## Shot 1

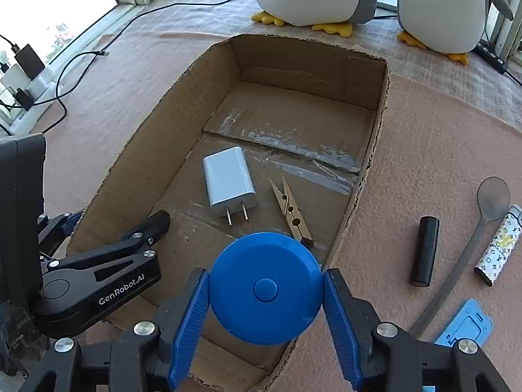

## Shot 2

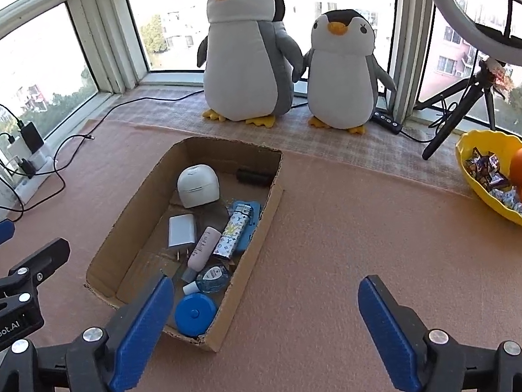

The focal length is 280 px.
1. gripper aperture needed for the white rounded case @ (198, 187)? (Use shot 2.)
~0.054 metres
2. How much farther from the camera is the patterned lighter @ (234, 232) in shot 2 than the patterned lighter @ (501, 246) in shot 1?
0.171 metres
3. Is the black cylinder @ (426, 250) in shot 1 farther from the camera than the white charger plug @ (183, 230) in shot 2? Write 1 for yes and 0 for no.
0
